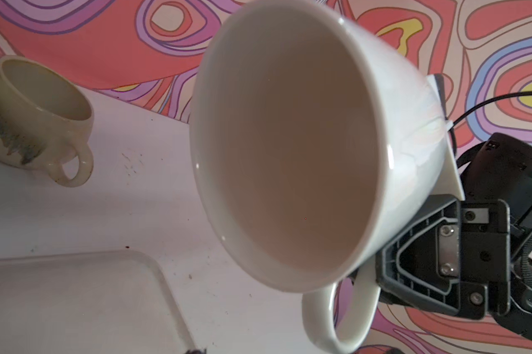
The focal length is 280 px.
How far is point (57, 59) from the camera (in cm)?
47.7
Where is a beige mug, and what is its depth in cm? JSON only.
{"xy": [40, 111], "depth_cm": 27.6}
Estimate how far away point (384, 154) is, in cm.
6.6
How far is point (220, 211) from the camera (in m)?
0.11
